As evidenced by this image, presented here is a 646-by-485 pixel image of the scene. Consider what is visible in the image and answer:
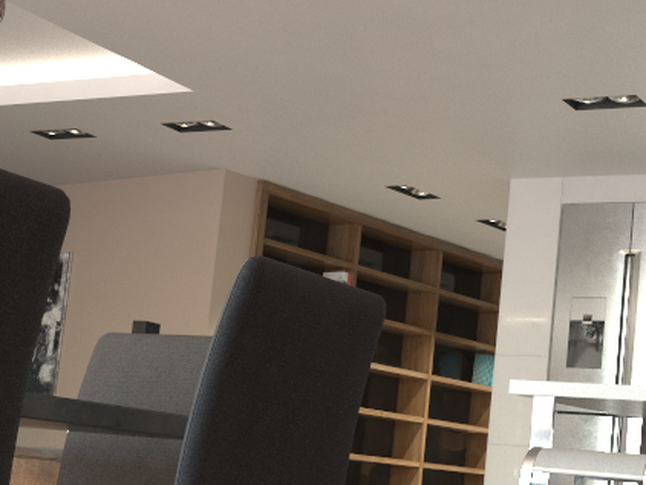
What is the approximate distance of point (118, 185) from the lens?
907cm

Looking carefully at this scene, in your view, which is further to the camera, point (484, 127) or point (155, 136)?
point (155, 136)

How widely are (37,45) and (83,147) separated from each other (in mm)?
1351

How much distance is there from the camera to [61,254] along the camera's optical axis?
9.28 metres

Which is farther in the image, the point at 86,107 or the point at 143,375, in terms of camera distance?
the point at 86,107

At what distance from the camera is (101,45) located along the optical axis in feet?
20.4

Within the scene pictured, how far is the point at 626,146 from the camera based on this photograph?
681 cm

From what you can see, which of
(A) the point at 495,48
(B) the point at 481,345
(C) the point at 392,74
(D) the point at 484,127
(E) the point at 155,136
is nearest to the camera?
(A) the point at 495,48

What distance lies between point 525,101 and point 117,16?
1875mm

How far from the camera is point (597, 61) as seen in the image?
560 cm

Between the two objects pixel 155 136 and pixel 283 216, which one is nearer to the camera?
pixel 155 136

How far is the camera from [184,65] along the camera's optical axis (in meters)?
6.36

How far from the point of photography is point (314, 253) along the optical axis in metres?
8.90

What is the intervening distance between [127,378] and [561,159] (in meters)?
4.56

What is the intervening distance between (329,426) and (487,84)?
4.23 meters

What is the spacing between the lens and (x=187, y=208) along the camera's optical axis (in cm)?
856

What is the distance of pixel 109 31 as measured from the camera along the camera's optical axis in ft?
19.7

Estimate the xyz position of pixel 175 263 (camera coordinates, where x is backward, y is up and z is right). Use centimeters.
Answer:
(-854, -14, -91)

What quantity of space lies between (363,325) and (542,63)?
12.6ft

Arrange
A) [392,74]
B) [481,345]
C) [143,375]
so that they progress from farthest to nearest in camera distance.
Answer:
1. [481,345]
2. [392,74]
3. [143,375]

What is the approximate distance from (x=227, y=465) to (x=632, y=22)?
12.1ft

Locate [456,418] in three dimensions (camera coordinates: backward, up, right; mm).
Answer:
(-10420, -1375, 1046)

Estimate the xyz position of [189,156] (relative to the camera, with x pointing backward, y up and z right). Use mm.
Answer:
(-8189, 503, -783)
